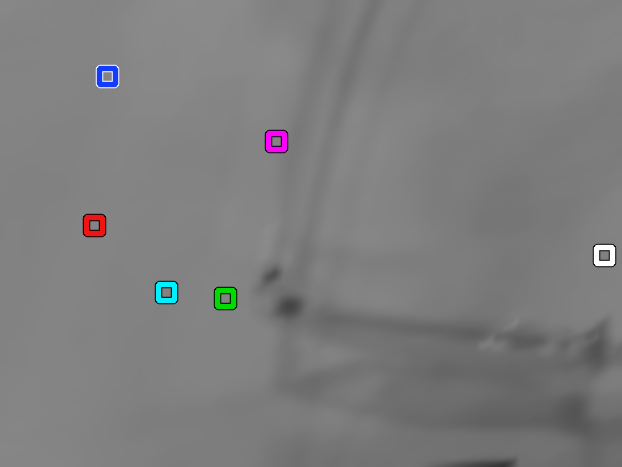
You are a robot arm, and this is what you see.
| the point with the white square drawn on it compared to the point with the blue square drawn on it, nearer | The point with the white square drawn on it |
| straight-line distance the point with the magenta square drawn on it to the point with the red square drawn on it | 2.1 inches |
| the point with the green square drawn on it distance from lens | 12.0 inches |
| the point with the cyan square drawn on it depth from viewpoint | 12.3 inches |
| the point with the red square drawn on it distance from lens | 12.8 inches |
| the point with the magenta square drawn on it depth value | 12.3 inches |
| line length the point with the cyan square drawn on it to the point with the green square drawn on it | 0.7 inches |
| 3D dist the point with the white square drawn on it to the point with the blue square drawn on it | 5.5 inches |
